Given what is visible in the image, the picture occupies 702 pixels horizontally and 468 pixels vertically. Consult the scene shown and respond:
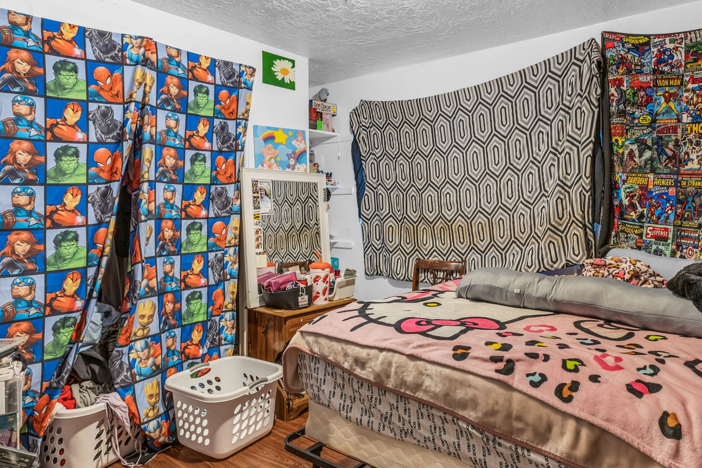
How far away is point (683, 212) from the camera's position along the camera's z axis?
233 cm

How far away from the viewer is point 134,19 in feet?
9.05

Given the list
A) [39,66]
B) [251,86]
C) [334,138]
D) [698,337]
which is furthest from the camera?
[334,138]

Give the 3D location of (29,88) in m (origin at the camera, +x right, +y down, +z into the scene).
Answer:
(-1.45, -0.68, 2.29)

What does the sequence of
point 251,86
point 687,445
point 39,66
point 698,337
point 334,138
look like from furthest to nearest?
point 334,138 → point 251,86 → point 39,66 → point 698,337 → point 687,445

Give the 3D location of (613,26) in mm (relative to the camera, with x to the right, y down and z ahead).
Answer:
(1660, -1314, 2590)

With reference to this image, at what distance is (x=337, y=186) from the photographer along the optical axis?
164 inches

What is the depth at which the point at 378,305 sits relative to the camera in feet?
6.34

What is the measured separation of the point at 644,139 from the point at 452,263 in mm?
1478

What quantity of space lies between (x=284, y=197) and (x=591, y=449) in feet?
8.75

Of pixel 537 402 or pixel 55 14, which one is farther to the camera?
pixel 55 14

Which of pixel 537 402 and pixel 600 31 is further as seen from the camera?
pixel 600 31

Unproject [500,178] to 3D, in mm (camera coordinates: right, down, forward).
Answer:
(1065, -397, 3063)

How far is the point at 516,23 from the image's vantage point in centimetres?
272

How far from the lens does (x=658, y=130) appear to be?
238 cm

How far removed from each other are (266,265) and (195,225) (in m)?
0.57

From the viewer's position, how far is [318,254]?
3.55 meters

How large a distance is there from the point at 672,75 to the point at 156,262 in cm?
309

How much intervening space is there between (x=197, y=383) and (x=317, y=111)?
2.31m

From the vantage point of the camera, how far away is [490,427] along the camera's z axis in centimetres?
118

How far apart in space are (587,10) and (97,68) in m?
2.72

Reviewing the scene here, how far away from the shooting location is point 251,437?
2.59 m

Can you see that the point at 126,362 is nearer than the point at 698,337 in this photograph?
No
